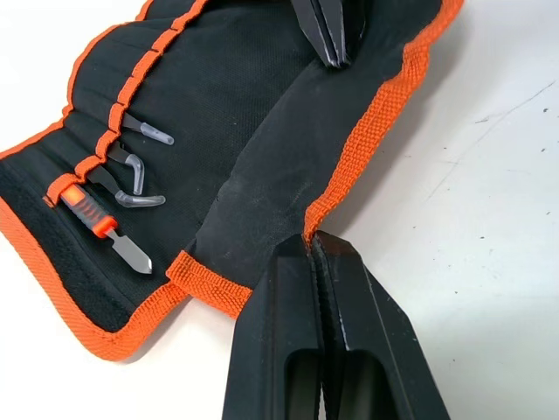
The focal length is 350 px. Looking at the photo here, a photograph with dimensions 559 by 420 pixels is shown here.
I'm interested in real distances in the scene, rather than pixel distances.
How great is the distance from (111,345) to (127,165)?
0.252ft

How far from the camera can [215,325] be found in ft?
0.365

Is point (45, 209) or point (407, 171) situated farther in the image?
point (45, 209)

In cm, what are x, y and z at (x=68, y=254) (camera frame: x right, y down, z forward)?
(-8.6, 1.9, 13.9)

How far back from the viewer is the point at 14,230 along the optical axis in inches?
6.01

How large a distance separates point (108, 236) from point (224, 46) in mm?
98

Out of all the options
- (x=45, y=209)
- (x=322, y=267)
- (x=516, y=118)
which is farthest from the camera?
(x=45, y=209)

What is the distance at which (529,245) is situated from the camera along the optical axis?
0.090 m

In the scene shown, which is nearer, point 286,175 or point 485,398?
point 485,398

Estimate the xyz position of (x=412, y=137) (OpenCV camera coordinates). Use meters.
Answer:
(0.044, -0.023, 0.112)

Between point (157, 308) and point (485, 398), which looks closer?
point (485, 398)

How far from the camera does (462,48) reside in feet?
0.377

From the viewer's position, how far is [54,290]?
0.131 meters

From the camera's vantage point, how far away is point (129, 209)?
0.145m

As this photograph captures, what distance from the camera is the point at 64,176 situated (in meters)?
0.158

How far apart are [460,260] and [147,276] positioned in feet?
0.347

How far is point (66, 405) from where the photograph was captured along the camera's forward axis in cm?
11.7

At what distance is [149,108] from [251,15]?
0.211ft

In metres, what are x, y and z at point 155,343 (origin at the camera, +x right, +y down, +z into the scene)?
(-0.042, 0.046, 0.117)

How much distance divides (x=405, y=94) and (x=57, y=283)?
0.466 ft

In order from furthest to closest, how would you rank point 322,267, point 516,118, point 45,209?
point 45,209
point 516,118
point 322,267

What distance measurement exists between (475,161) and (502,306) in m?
0.042

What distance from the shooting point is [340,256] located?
3.09 inches
